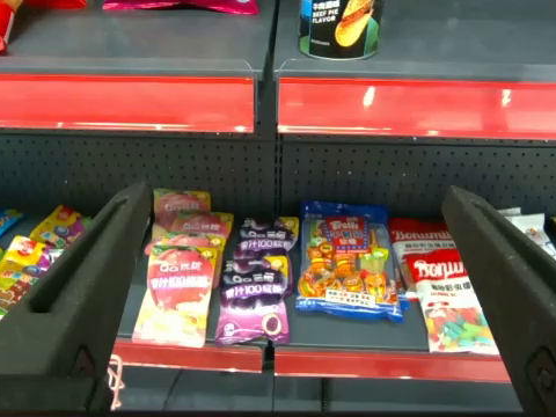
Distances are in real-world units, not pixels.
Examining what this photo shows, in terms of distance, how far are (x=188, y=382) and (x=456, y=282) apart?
61.0cm

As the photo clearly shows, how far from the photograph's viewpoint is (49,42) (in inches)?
13.06

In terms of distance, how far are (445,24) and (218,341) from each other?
480 mm

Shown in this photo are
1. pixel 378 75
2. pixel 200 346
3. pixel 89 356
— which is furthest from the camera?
pixel 200 346

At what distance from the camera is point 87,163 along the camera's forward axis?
2.261 feet

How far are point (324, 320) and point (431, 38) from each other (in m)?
0.408

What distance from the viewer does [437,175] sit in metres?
0.685

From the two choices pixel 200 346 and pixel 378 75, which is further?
pixel 200 346

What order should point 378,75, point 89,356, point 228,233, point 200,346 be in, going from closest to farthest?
point 89,356 < point 378,75 < point 200,346 < point 228,233

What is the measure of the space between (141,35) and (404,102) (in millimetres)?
243

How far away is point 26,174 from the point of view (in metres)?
0.707

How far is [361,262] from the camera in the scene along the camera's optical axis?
2.035 ft

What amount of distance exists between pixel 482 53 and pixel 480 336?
0.421 m

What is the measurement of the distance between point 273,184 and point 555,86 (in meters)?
0.488

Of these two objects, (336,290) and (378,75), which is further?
(336,290)

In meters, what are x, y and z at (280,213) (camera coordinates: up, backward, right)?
(-0.012, -0.747, 0.007)

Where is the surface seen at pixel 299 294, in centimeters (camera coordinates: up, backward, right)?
(-13.5, -57.7, 3.4)

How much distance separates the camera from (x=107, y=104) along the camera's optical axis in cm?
28.1

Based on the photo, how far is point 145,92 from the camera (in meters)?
0.276

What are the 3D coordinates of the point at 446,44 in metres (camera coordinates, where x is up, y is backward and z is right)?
(0.135, -0.311, 0.140)

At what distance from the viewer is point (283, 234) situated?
676 millimetres

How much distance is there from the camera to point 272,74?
27.2 cm

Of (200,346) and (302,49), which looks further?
(200,346)
